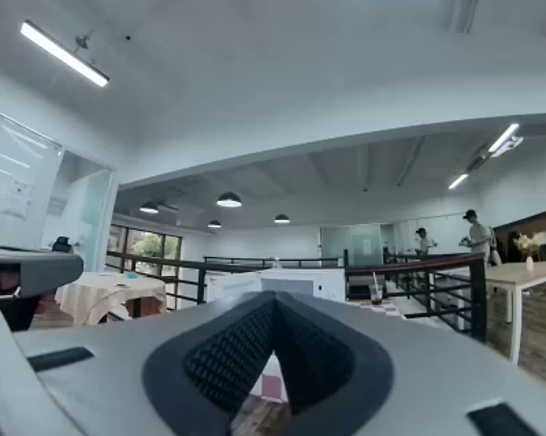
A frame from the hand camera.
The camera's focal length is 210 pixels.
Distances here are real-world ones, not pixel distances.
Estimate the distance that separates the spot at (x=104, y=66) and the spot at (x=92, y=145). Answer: 1.23 m
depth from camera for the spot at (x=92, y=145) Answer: 2.51 m
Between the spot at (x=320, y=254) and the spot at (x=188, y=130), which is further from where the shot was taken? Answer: the spot at (x=320, y=254)
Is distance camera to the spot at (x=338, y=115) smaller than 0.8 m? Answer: no
